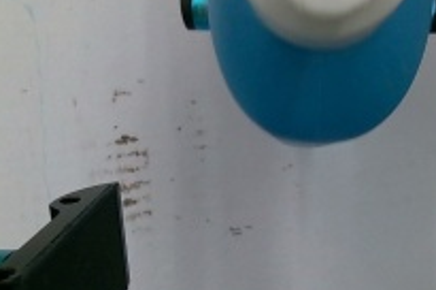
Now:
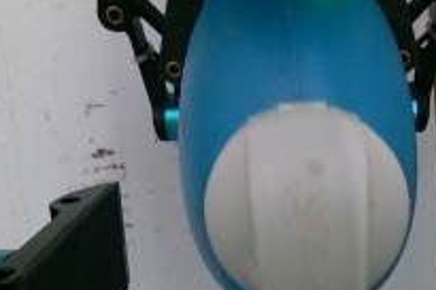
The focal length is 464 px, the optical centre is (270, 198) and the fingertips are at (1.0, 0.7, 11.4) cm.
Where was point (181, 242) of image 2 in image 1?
[201, 232]
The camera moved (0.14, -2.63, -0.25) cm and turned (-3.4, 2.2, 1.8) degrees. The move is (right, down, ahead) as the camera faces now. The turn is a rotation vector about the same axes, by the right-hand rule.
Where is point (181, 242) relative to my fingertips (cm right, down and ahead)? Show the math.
In image 1: (201, 232)
Lens distortion: small
With the camera's turn undone = (201, 232) rotated by (3.4, -2.2, -1.8) degrees = (184, 207)
Shift in y = 207 - 242 = -35 px
Pixels from centre = 207 - 198 = 9 px
Depth = (focal length * move down - pixels from centre * move ahead) / shift = (464 * (-2.63) - 9 * (-0.25)) / (-35) = (-1220.32 - (-2.25)) / (-35) = -1218.07 / (-35) = 34.8 cm
Right of the camera = (x - centre x) * depth / focal length = (181 - 270) * 34.8 / 464 = -6.7 cm
Down from the camera = (y - centre y) * depth / focal length = (242 - 198) * 34.8 / 464 = 3.3 cm
From the fingertips = (right, down, depth) - fingertips = (-6.7, 3.3, 34.8) - (1.0, 0.7, 11.4) = (-7.7, 2.6, 23.4) cm
Between the fingers? no
